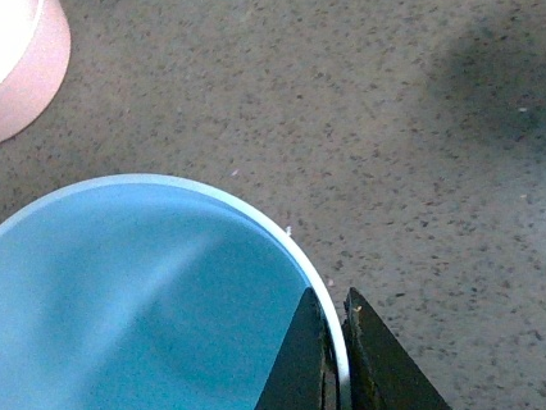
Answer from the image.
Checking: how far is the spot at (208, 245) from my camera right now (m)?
Approximately 0.155m.
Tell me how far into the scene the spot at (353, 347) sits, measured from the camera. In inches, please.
Close to 3.2in.
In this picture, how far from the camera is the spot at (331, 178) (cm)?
Depth: 22.6cm.
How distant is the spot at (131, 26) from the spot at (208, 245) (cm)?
Straight line: 16.2cm.
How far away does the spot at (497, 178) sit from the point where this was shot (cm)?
Roughly 21.6cm.
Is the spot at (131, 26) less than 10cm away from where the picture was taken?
no
